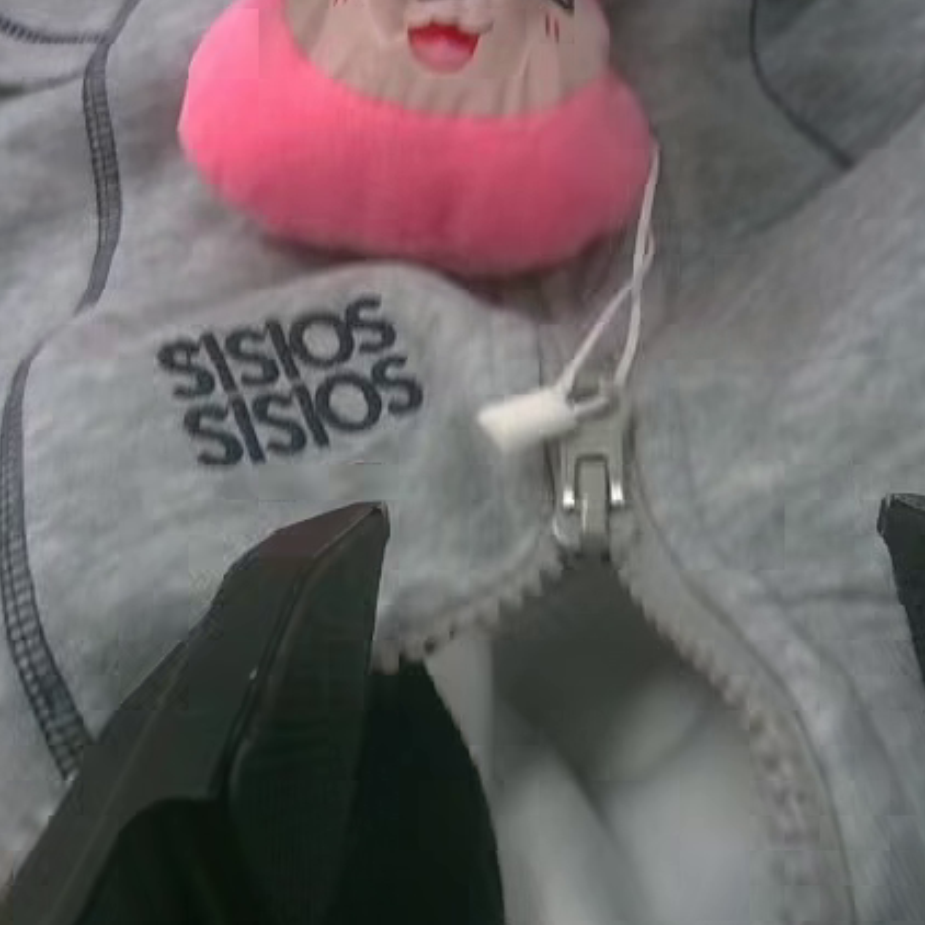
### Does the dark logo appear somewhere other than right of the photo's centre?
yes

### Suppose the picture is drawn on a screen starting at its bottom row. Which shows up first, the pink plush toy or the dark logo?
the dark logo

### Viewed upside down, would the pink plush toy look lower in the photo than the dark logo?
yes

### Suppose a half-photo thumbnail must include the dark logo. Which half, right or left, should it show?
left

